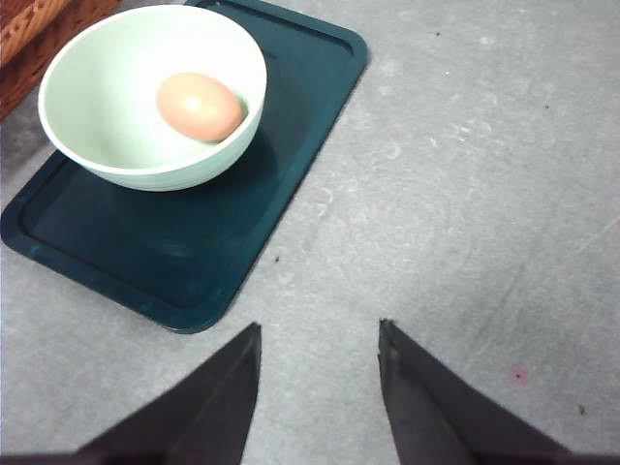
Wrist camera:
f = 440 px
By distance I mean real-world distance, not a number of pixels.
Q1. Tell me how far it is between the spot at pixel <179, 148> and the spot at pixel <510, 385>. Reply in plain English.
A1. Straight line: 0.255m.

Q2. Depth-wise, the spot at pixel <547, 79> or the spot at pixel <175, 176>: which comes first? Reply in plain English.
A2. The spot at pixel <175, 176>, it seems.

Q3. What depth does the camera see the spot at pixel <93, 367> at? Reply in plain English.
A3. Depth: 0.252m.

Q4. Using depth, how far is the spot at pixel <511, 427> from the spot at pixel <175, 176>? Reply in plain English.
A4. roughly 0.215m

Q5. What's the as-the-crow-flies distance from the spot at pixel <547, 79> to the spot at pixel <72, 340>? Reply in plain English.
A5. approx 0.385m

Q6. In this image, which is closer: the spot at pixel <510, 385> or the spot at pixel <179, 148>? Reply in plain English.
A6. Pretty sure it's the spot at pixel <510, 385>.

Q7. How much distance separates the camera from the spot at pixel <511, 427>? Reply in plain English.
A7. Close to 0.073m.

Q8. camera to the spot at pixel <72, 340> distance pls
Reply in plain English.
A8. Around 0.258m.

